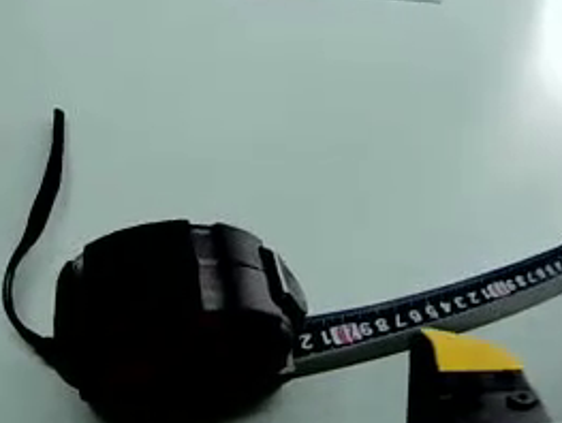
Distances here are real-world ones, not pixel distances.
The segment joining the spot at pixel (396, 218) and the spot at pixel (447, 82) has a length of 8.0 inches.
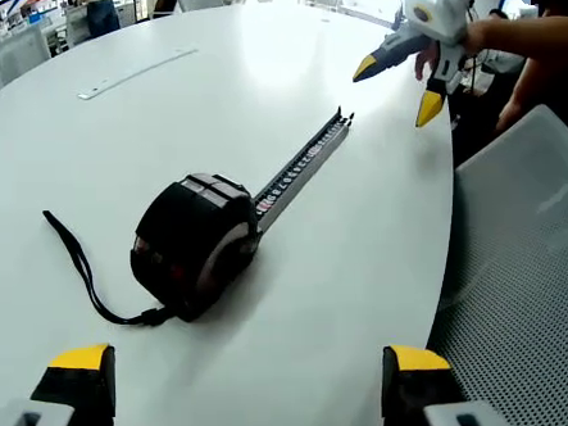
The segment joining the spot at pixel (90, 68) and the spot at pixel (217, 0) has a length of 52.8 inches.
